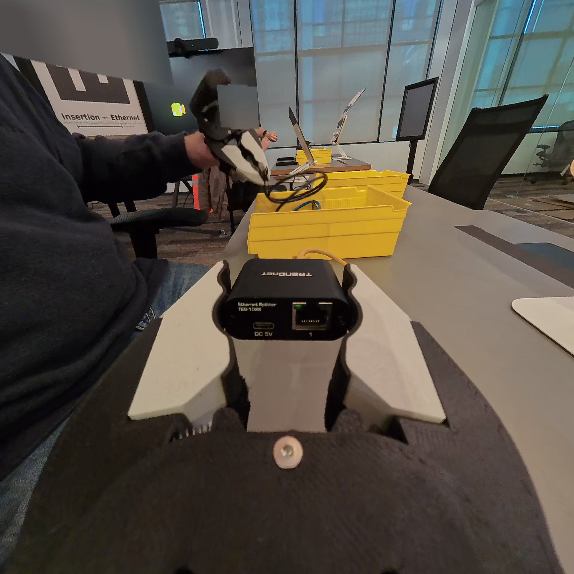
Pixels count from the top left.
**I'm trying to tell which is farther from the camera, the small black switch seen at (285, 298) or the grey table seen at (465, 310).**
The grey table.

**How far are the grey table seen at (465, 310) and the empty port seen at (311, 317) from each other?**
32.4 centimetres.

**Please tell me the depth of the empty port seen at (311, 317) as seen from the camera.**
9.9 centimetres.

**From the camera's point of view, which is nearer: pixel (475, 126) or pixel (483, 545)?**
Pixel (483, 545).

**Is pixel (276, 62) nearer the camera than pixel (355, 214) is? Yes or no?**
No.

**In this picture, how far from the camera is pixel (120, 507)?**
4.2 centimetres.

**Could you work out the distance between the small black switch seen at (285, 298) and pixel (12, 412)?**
25.8 centimetres.

